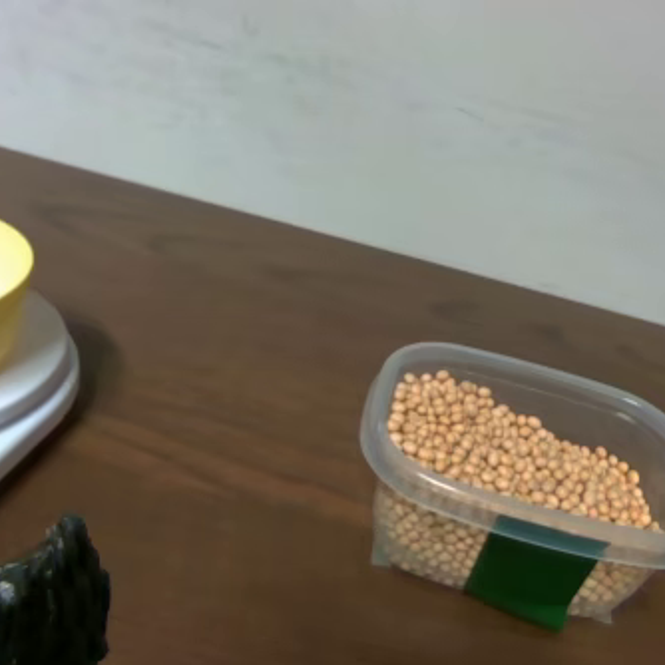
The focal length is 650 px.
Input: In this picture, the green label is left of the gripper or right? Format: JSON
Output: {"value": "right"}
Input: Tell me whether the jaws would still fall short of the green label once pushed 270 millimetres along their axis. Format: JSON
Output: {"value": false}
